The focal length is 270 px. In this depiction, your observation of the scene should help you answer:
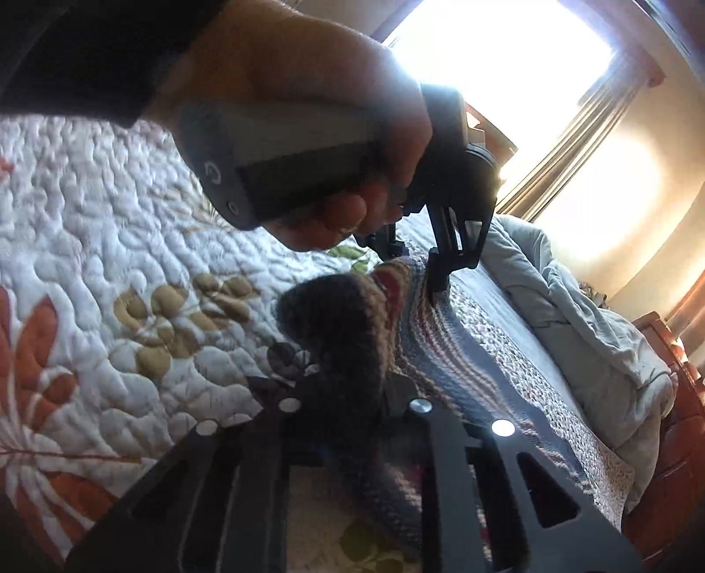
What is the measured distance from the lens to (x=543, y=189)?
1.272 m

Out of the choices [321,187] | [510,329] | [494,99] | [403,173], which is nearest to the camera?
[321,187]

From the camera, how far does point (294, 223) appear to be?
0.091 metres

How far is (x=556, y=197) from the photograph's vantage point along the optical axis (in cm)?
124.9

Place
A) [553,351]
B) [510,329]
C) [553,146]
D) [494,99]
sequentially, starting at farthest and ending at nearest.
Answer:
[494,99] > [553,146] > [553,351] > [510,329]

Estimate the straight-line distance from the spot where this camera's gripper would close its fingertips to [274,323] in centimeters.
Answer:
6.2

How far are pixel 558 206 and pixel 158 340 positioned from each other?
6.208 feet

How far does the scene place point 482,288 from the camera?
1.822 ft

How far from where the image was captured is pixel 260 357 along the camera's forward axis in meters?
0.139

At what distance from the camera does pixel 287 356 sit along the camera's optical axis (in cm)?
15.0

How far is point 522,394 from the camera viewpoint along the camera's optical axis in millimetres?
313

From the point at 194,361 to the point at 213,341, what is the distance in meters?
0.017

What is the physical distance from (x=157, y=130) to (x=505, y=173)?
1.754 m

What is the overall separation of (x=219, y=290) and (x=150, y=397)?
0.262 ft

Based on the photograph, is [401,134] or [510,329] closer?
[401,134]

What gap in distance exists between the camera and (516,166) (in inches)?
52.36

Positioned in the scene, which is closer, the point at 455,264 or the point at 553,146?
the point at 455,264

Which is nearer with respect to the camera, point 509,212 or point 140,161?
point 140,161

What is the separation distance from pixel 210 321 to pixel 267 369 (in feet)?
0.136

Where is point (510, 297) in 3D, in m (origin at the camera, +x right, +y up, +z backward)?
(0.446, -0.023, -0.679)

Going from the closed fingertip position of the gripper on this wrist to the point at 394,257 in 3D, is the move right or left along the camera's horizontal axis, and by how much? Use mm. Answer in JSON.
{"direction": "right", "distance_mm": 32}

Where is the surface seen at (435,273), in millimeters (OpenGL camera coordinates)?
(66, 13, -212)

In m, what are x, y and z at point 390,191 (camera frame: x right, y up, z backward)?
(0.015, 0.040, -0.106)

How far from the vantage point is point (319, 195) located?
3.17 inches

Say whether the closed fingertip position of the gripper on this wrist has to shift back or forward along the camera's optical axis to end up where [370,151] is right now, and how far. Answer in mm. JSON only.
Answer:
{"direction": "back", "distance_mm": 42}

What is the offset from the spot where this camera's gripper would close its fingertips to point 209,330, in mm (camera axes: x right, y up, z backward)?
(-80, 14, -1)

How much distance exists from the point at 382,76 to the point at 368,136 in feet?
0.077
